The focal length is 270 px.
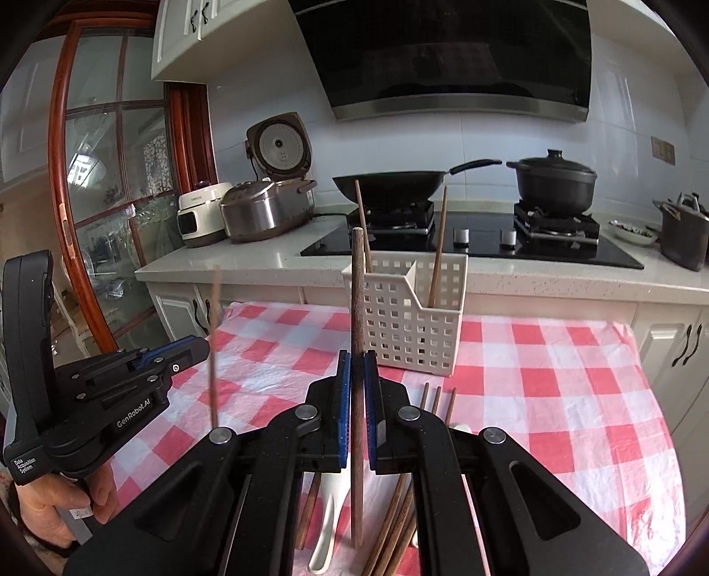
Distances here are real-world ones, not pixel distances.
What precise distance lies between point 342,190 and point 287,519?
0.73 metres

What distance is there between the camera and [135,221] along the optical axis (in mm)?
920

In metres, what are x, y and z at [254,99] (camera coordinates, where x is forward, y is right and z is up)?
(0.952, -0.465, 0.883)

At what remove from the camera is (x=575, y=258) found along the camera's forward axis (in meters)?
0.42

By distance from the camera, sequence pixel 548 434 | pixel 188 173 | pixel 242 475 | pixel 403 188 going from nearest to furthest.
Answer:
pixel 242 475, pixel 548 434, pixel 403 188, pixel 188 173

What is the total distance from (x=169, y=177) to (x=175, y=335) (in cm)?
82.4

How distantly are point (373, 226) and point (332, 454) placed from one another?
663 millimetres

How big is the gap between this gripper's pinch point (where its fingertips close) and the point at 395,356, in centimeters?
25.1

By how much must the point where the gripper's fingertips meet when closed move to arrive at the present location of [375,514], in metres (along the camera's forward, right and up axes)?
(0.062, 0.017, -0.167)

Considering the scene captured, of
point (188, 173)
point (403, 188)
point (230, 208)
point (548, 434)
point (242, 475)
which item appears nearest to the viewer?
point (242, 475)

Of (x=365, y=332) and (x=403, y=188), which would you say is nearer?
(x=365, y=332)

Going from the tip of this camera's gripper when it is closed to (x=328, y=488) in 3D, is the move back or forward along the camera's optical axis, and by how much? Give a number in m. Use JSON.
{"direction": "forward", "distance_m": 0.084}

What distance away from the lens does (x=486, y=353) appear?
37.6 cm

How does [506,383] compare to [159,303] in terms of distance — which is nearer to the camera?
[506,383]

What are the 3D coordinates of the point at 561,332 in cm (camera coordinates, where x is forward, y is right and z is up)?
(37.7, 35.9, -6.9)

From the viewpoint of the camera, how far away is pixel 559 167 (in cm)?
44.8

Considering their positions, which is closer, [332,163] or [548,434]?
[548,434]

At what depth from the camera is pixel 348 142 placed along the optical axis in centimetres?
94.5

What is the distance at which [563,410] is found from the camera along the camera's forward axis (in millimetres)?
246

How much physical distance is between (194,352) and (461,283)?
1.037 feet

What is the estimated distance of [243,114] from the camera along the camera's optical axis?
3.300ft

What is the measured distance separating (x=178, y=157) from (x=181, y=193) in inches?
7.58

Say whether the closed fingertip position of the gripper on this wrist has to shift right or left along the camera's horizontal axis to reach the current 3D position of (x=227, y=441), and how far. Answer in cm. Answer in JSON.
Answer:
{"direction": "left", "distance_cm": 3.8}

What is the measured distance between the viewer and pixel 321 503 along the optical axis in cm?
20.6

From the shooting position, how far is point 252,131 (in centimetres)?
88.8

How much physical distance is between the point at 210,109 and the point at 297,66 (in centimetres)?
55.2

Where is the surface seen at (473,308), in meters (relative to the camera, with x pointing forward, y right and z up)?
(0.466, 0.213, -0.029)
